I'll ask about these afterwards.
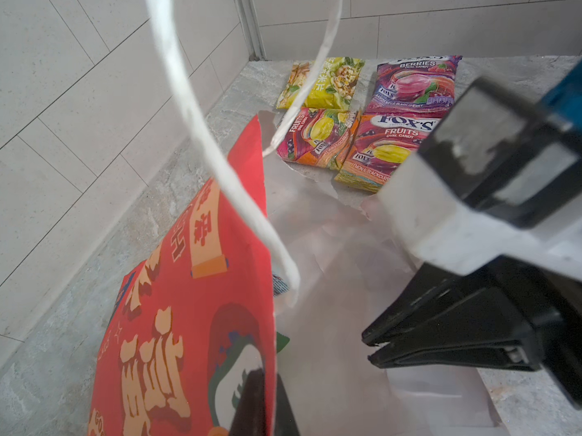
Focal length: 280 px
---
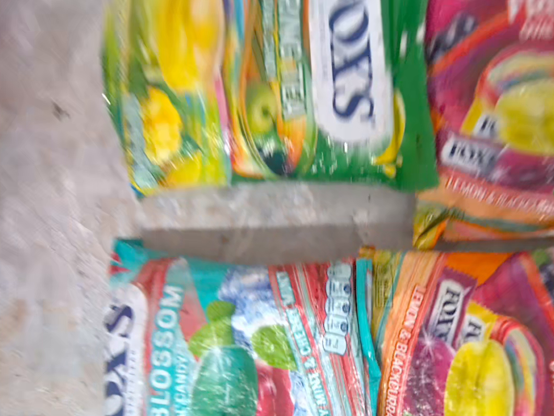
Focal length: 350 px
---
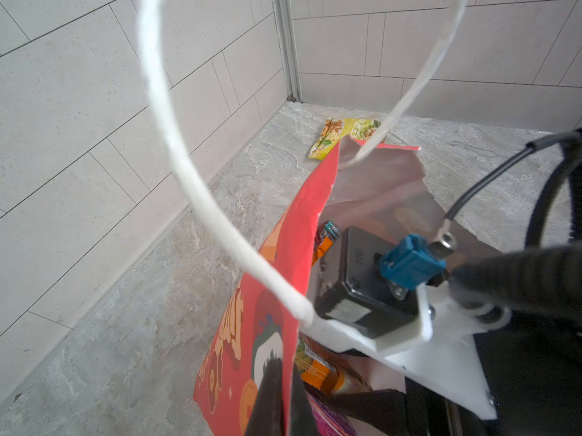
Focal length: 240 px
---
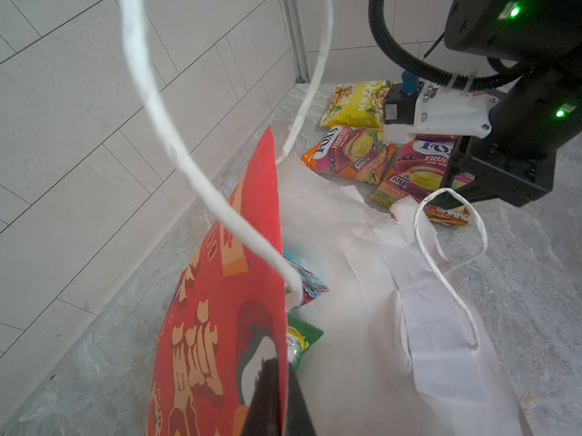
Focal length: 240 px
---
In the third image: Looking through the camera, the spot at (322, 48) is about 71.9 cm away.
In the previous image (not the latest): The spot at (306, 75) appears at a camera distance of 79.9 cm.
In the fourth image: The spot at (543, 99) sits 19.8 cm from the camera.
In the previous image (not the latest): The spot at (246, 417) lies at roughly 11.8 cm from the camera.
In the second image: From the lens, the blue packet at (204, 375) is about 16.6 cm away.
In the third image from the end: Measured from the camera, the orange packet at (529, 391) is 13.3 cm away.
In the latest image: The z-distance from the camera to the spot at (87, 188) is 41.4 cm.
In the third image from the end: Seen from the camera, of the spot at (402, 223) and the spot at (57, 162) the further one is the spot at (57, 162).
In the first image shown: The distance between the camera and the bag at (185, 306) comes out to 12.2 cm.
